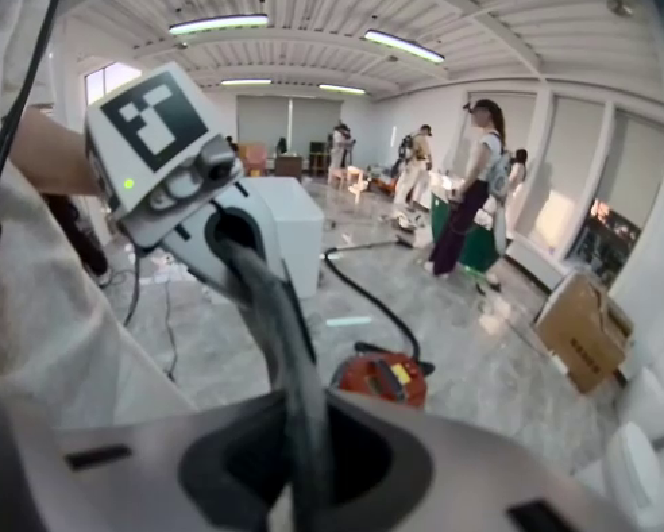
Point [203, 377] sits 0.79 m from the camera.
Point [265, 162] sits 5.60 m from the camera.
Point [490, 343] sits 1.22 m from the camera.
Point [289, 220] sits 1.10 m from the camera.
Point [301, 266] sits 1.29 m from the camera.
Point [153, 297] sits 1.17 m from the camera.
